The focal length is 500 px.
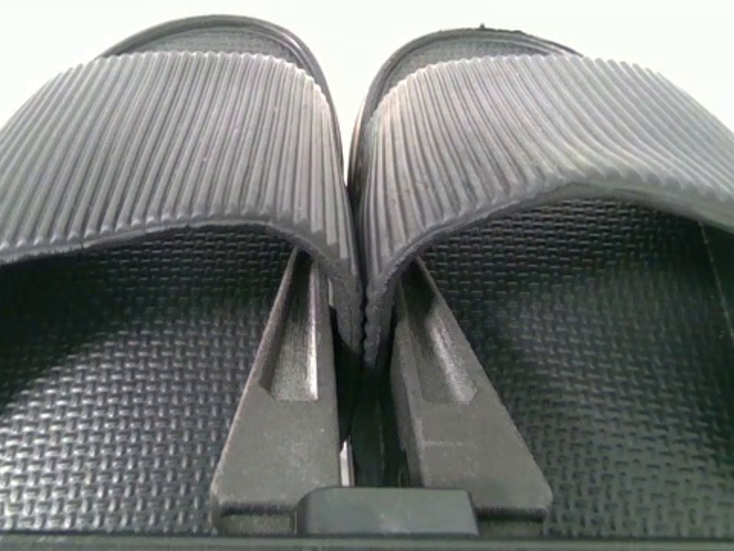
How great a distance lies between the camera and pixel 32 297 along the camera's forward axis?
107 millimetres

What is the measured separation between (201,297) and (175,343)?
1.3 centimetres

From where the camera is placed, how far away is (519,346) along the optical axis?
117mm

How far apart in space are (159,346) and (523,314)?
0.275 ft

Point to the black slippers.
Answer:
(136,184)

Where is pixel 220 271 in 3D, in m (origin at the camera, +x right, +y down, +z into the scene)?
(-0.036, -0.001, 0.119)

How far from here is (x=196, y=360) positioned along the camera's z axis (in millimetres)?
106

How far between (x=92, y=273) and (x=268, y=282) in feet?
0.139

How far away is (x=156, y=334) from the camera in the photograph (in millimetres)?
109

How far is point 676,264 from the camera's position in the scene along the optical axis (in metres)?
0.127

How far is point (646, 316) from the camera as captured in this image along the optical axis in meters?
0.122

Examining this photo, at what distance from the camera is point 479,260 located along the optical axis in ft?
0.398

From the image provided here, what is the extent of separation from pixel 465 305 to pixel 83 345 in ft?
0.284

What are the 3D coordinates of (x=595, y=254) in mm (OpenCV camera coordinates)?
(55, -5, 128)

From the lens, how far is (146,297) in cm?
11.4
